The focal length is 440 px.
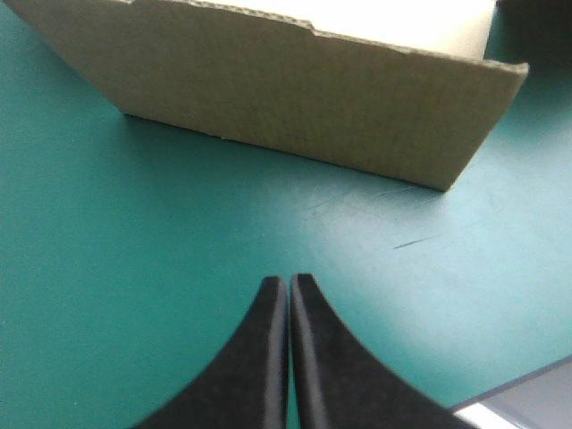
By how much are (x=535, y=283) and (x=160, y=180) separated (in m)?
0.186

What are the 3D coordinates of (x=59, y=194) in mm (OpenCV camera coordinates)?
(-121, 1, 243)

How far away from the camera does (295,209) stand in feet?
0.719

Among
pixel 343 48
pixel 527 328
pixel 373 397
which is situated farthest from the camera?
pixel 527 328

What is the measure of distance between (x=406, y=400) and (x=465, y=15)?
8.45 inches

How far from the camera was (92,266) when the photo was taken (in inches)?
9.06

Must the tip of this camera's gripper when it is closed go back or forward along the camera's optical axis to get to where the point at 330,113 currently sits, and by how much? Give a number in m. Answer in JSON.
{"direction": "forward", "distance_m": 0.045}

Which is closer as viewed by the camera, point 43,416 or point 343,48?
point 343,48

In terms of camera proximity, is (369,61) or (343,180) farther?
(343,180)

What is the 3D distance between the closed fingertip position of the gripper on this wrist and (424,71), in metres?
0.075

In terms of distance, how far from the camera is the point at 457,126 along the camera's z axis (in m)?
0.146

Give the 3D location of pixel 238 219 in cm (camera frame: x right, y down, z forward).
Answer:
(-2.2, 1.4, 22.3)

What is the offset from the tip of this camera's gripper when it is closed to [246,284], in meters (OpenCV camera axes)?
(-0.019, 0.014, 0.095)

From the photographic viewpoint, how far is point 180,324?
21.6 cm

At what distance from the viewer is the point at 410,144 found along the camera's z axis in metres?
0.171

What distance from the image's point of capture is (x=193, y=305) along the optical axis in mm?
217

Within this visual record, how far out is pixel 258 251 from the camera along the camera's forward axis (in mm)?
218

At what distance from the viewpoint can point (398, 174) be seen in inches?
8.14

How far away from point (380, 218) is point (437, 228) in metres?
0.026

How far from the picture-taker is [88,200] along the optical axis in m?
0.239

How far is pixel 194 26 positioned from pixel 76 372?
0.179 m

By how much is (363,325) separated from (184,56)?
0.138 m

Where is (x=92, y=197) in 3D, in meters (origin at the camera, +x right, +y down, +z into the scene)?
(-0.102, 0.003, 0.239)

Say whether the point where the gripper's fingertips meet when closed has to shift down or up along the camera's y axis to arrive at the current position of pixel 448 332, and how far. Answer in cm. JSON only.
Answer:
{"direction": "down", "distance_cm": 3.0}

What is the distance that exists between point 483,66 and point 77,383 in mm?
222

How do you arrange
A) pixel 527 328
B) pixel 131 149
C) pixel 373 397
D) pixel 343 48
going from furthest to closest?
pixel 131 149
pixel 527 328
pixel 343 48
pixel 373 397

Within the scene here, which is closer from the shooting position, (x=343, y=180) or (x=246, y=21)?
(x=246, y=21)
